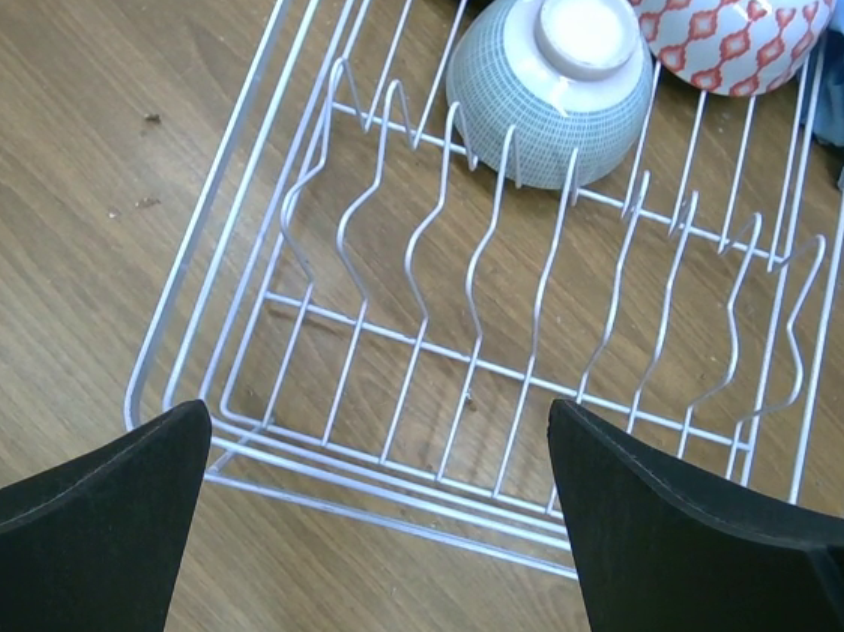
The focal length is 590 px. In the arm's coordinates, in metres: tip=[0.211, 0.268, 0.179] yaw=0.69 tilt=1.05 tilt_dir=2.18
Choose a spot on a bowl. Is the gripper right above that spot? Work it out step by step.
Bowl: pixel (551, 63)
Where the gripper would land: (343, 430)
Gap right in the picture ≈ 0.092 m
Gap up in the picture ≈ 0.168 m
Picture right, in the arm's axes = (cos(yaw), sin(yaw)) = (cos(0.69), sin(0.69)) = (0.771, 0.637)
Picture up, in the arm's axes = (-sin(yaw), cos(yaw)) = (-0.637, 0.771)
Move = gap right × picture right + gap up × picture up = 0.092 × (0.771, 0.637) + 0.168 × (-0.637, 0.771) = (-0.036, 0.188) m
Goal = tip + move = (0.211, 0.268) + (-0.036, 0.188) = (0.175, 0.456) m
Length of the move = √((-0.036)² + 0.188²) = 0.191 m
Lined up (within 0.02 m)? 0.191 ≥ 0.02, so no
